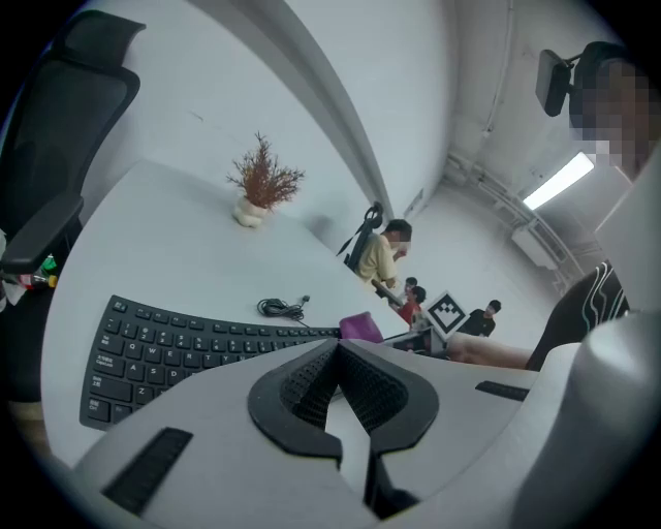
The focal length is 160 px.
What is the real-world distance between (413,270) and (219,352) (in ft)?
10.898

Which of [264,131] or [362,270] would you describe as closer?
[264,131]

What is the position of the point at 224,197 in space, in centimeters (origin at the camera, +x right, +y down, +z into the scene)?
(-45.8, -27.7, 54.7)

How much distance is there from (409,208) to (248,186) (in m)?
2.604

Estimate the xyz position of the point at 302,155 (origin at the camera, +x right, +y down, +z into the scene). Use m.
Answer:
(-0.189, -0.641, 0.805)

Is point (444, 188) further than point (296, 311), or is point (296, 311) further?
point (444, 188)

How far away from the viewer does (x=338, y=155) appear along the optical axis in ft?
3.193

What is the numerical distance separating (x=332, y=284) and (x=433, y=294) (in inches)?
118.48

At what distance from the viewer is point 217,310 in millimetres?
187

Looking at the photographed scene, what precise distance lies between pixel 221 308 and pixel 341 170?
1213 mm

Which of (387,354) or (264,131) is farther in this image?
(264,131)

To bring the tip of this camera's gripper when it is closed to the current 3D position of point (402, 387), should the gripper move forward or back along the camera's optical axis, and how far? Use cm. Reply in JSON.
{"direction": "back", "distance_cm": 6.0}

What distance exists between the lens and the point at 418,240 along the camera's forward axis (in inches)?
116.62

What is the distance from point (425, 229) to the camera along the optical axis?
9.575ft

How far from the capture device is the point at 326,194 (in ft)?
3.862

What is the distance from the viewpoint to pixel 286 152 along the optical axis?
0.732m

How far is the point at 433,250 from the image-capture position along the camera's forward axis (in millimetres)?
2821

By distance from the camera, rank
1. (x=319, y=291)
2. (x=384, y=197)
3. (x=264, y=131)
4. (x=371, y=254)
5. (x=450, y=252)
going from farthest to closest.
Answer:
1. (x=450, y=252)
2. (x=384, y=197)
3. (x=371, y=254)
4. (x=264, y=131)
5. (x=319, y=291)

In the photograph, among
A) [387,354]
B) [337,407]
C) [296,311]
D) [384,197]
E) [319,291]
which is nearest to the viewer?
[387,354]

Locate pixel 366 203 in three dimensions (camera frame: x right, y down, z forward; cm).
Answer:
(35.5, -67.8, 165.3)

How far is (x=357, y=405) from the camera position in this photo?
0.075 m

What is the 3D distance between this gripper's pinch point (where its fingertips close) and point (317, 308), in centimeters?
26.4

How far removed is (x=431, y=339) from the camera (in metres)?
0.213

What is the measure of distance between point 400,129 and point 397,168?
40.2cm

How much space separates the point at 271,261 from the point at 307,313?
6.89 inches

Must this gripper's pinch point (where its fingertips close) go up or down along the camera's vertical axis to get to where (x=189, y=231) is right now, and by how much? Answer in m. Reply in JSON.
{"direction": "up", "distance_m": 0.122}

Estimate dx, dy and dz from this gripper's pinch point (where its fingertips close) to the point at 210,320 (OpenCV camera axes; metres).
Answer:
(-0.158, 0.016, 0.043)
